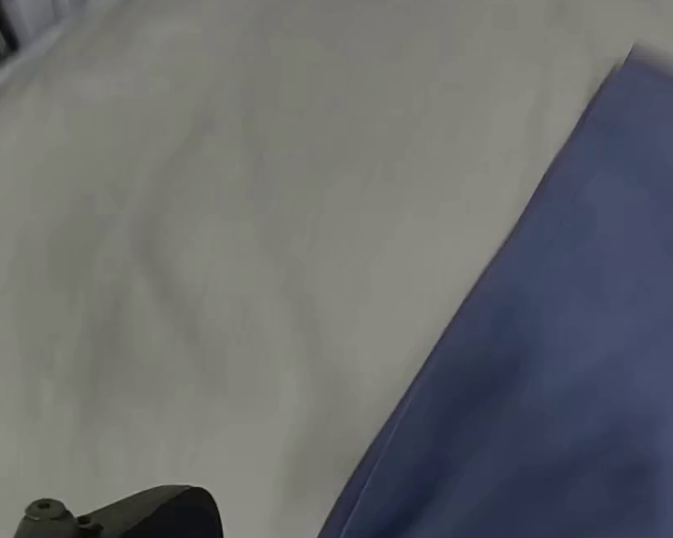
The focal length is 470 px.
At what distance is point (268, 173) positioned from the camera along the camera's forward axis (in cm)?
32.5

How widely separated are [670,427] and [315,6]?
0.556m

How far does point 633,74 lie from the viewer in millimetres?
356

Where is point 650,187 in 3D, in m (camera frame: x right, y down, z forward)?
(0.210, -0.057, 0.265)

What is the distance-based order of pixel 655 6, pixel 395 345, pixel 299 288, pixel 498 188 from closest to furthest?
1. pixel 395 345
2. pixel 299 288
3. pixel 498 188
4. pixel 655 6

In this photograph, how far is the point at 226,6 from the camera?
22.13 inches

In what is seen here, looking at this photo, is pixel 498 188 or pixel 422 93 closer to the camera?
pixel 498 188

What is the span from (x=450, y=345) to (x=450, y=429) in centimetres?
4.3

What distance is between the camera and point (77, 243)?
0.314 m

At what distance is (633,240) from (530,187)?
7.5 cm

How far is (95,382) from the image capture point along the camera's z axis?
244 mm

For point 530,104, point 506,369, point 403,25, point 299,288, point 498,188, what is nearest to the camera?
point 506,369

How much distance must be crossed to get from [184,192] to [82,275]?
0.091 meters

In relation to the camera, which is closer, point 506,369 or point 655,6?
point 506,369

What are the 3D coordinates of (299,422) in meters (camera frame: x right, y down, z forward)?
(-0.019, 0.071, 0.213)

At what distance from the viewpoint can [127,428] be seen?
22.4 cm

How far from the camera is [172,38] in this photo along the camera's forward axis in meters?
0.516

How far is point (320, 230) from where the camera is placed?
0.283m

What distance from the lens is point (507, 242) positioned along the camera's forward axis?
256mm

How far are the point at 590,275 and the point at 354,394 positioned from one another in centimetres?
14.4

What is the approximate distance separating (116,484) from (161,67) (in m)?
0.419

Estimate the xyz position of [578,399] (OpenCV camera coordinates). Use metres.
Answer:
(0.110, 0.063, 0.192)

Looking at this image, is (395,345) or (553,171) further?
(553,171)
